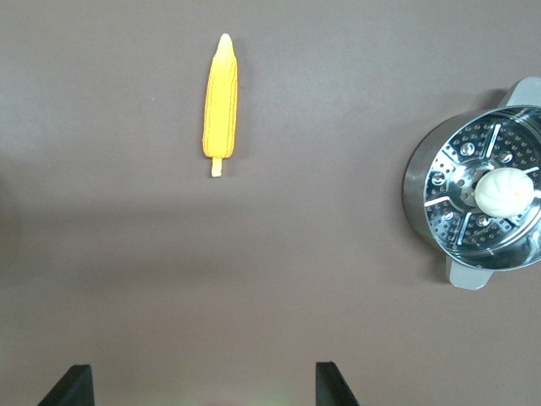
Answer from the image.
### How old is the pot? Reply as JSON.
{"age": null, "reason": "can't tell from the photo"}

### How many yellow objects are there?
There is one yellow object.

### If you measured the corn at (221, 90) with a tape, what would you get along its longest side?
Approximately 211 mm

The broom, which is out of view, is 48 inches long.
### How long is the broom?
The broom is 48 inches long.

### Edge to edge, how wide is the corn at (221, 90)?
Approximately 50 mm

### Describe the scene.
A toy-like ear of corn and a metal pot with a clear lid rest on a plain grey-brown surface. The pot is partly cut off at the right edge. Two dark gripper fingers show at the bottom.

